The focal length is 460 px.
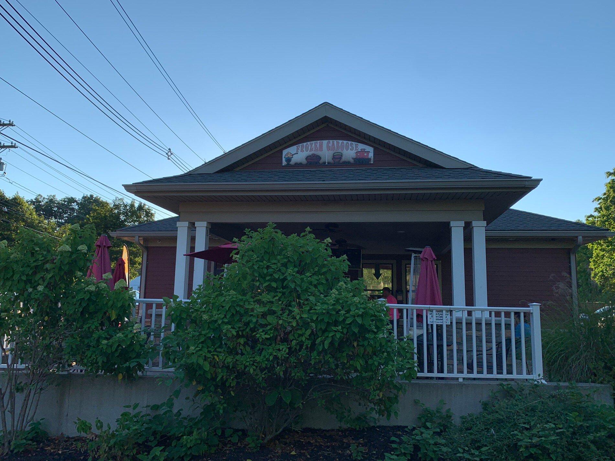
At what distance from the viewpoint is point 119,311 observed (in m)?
4.81

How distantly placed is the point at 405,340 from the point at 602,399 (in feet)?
7.77

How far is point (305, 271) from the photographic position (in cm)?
459

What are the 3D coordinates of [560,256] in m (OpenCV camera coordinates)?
(6.25, 0.63, 11.30)

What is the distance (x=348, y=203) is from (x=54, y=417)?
5.28 metres

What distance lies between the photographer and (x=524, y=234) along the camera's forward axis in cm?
1093

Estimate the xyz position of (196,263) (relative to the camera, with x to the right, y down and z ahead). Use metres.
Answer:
(-2.00, 0.59, 8.26)

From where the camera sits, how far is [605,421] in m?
4.19

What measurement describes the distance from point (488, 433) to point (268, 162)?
21.4ft

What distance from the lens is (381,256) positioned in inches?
505

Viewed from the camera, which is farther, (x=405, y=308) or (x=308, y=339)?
(x=405, y=308)

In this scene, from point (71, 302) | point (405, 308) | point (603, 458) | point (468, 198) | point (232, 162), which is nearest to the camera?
point (603, 458)

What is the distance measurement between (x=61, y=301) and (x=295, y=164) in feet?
18.0

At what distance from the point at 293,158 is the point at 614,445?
694cm

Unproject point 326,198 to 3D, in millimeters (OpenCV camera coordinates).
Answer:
(336, -561, 7996)

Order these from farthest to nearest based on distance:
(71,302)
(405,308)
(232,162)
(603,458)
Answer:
(232,162), (405,308), (71,302), (603,458)

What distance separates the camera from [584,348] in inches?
219

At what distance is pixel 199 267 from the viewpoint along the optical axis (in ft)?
27.1

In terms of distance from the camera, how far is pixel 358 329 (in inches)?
162

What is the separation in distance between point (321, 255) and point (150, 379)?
97.7 inches

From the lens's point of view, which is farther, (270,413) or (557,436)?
(270,413)

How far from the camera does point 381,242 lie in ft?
38.3

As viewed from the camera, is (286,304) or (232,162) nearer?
(286,304)
